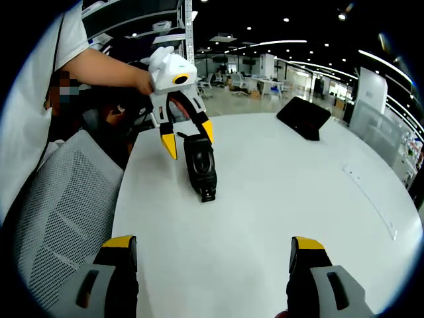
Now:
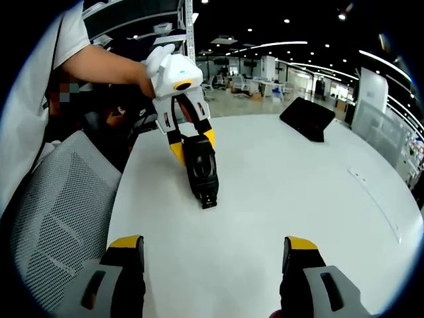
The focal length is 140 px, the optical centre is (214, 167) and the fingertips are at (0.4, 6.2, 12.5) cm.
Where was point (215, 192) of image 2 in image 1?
[214, 186]
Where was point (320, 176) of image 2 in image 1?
[315, 174]
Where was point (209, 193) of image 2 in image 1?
[208, 187]
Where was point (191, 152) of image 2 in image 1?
[191, 149]
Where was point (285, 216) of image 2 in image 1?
[282, 213]
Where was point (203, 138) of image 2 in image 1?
[202, 136]
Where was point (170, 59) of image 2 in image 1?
[170, 57]
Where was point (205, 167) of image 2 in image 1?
[204, 163]
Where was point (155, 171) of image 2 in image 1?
[156, 167]
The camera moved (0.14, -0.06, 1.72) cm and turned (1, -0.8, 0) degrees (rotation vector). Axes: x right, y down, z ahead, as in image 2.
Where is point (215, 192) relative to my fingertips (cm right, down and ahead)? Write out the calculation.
In image 1: (214, 186)
Lens distortion: small
Corrected for the turn = (214, 186) rotated by (-1, 0.8, 0) degrees = (216, 188)
Shift in y = 188 - 192 = -4 px, too small to triangulate
Depth by eye ≈ 22.5 cm
Right of the camera = (x - centre x) · depth / focal length = (215 - 214) · 22.5 / 140 = 0.2 cm
Down from the camera = (y - centre y) · depth / focal length = (192 - 167) · 22.5 / 140 = 4.0 cm
From the fingertips = (right, down, depth) - fingertips = (0.2, 4.0, 22.5) - (0.4, 6.2, 12.5) = (-0.2, -2.2, 10.0) cm
Between the fingers? no
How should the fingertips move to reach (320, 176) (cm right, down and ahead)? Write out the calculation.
In image 1: (315, 174)
Lens distortion: too large to triangulate
Depth by eye ≈ 25.0 cm
Right of the camera ≈ 23.8 cm
Down from the camera ≈ 1.9 cm
From the fingertips = (right, down, depth) - fingertips = (23.8, 1.9, 25.0) - (0.4, 6.2, 12.5) = (23.4, -4.3, 12.5) cm
Between the fingers? no
